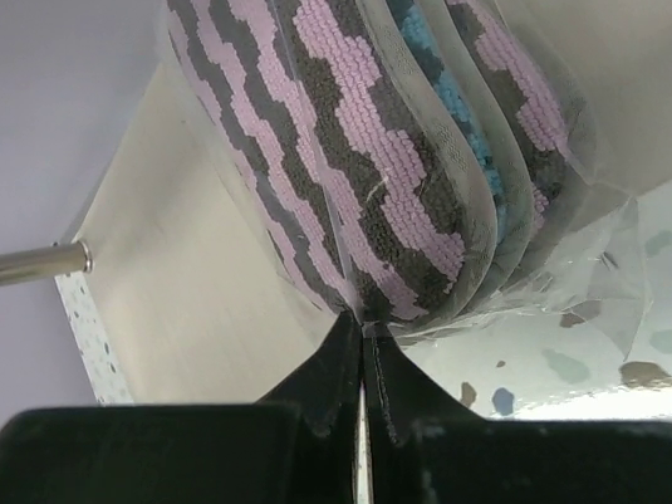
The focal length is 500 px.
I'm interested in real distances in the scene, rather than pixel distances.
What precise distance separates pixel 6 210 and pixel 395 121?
592mm

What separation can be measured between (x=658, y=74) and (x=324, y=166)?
138mm

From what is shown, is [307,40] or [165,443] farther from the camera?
[307,40]

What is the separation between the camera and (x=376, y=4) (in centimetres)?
11.4

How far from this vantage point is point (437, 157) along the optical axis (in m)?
0.11

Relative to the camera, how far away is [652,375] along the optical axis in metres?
0.20

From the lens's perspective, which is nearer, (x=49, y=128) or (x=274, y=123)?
(x=274, y=123)

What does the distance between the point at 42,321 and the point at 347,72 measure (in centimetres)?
76.5

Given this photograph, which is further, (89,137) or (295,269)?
(89,137)

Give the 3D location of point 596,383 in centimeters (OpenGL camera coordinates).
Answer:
(11.7, -5.9, -21.2)

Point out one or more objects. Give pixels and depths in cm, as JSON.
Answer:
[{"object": "sponge", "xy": [369, 143], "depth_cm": 11.7}]

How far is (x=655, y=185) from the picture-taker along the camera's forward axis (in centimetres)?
18.3

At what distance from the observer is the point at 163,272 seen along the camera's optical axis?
33.9 cm

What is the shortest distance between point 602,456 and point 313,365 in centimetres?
7.5

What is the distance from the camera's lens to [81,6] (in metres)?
0.37

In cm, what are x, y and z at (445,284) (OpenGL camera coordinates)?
(2.7, -0.8, -11.9)

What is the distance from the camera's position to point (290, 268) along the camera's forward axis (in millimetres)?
155

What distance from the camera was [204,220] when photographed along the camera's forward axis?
0.29 meters
